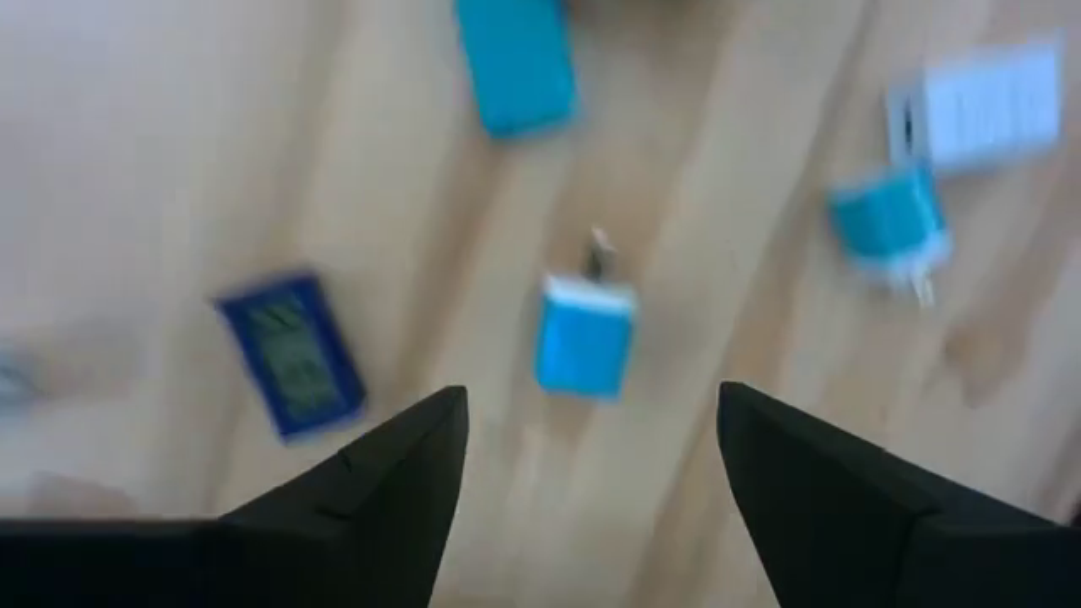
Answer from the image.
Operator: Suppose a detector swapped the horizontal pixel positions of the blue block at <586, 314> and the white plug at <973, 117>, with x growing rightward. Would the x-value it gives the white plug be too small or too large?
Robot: too small
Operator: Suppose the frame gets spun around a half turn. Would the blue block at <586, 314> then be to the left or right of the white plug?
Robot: right
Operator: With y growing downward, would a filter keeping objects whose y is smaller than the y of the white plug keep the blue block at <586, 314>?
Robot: no
